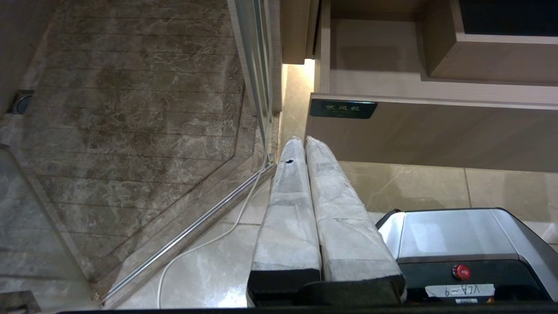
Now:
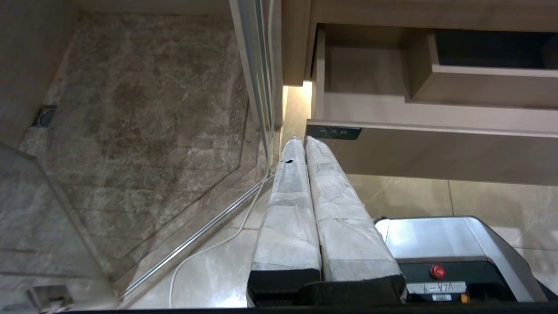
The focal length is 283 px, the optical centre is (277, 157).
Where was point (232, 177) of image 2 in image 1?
[227, 167]
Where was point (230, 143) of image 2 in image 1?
[225, 129]
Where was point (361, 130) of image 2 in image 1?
[376, 105]
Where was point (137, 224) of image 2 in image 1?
[121, 220]
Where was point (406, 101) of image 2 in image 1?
[422, 79]
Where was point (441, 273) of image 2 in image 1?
[466, 273]
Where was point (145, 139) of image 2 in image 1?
[131, 126]
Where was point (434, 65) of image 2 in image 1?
[458, 34]
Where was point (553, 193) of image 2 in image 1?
out of view
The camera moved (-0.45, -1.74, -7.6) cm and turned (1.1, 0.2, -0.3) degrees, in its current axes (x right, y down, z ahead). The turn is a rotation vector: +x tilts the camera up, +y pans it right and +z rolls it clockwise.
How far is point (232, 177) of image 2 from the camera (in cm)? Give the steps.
Same point in image 1: (227, 167)
Lens distortion: small
With the camera's turn undone = (227, 167) rotated by (-1.1, -0.2, 0.3) degrees = (226, 172)
Disparity in x = 226 − 232 = -6 px, too small to triangulate
Depth by eye ≈ 80.8 cm
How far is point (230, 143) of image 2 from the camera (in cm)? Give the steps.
Same point in image 1: (225, 129)
Lens distortion: small
With the camera's turn undone = (225, 129) rotated by (-1.1, -0.2, 0.3) degrees = (224, 134)
Disparity in y = 134 − 143 = -9 px, too small to triangulate
Depth by eye ≈ 85.1 cm
